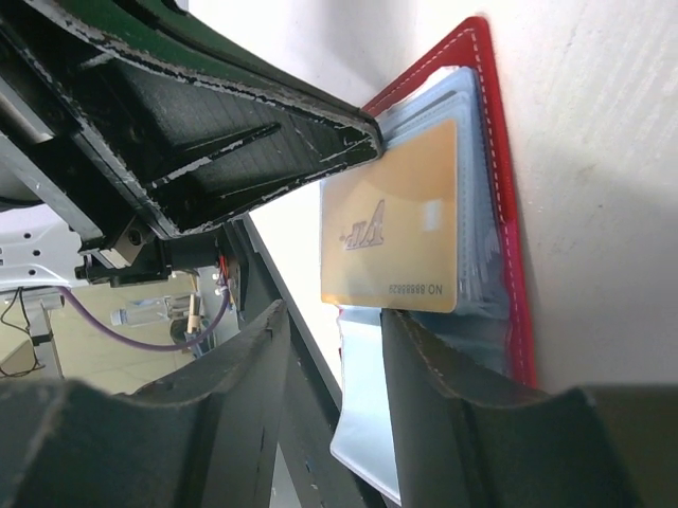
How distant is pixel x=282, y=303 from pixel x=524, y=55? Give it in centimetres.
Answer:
Around 10.2 cm, point to point.
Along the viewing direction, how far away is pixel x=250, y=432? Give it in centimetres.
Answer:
The camera is 7.9 cm from pixel x=250, y=432.
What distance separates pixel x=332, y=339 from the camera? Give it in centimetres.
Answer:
Somewhere near 24.7 cm.
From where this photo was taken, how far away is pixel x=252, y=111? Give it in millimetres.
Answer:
Roughly 134 mm.
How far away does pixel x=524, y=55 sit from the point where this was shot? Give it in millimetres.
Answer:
Depth: 103 mm.
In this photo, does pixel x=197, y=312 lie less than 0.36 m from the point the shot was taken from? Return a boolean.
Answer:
false
